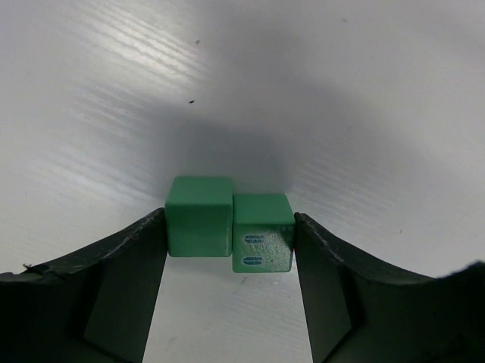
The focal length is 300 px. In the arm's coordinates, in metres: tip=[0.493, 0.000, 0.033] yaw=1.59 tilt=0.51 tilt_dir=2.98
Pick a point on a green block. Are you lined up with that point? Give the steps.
Green block: pixel (199, 200)
Spot straight below the gripper: (230, 217)
Offset right in the picture ~ -0.014 m
Offset up in the picture ~ 0.015 m
Picture right, in the arm's axes = (cos(yaw), sin(yaw)) = (cos(1.59), sin(1.59)) = (-0.019, 1.000)
Picture up, in the arm's axes = (-sin(yaw), cos(yaw)) = (-1.000, -0.019)
Move = offset right * picture right + offset up * picture up = -0.014 * (-0.019, 1.000) + 0.015 * (-1.000, -0.019) = (-0.015, -0.014) m
Goal = tip + move = (0.493, 0.000) + (-0.015, -0.014) = (0.478, -0.014) m
Length of the move = sqrt((-0.015)**2 + (-0.014)**2) = 0.021 m
Lined up (within 0.02 m)? 0.021 >= 0.02, so no
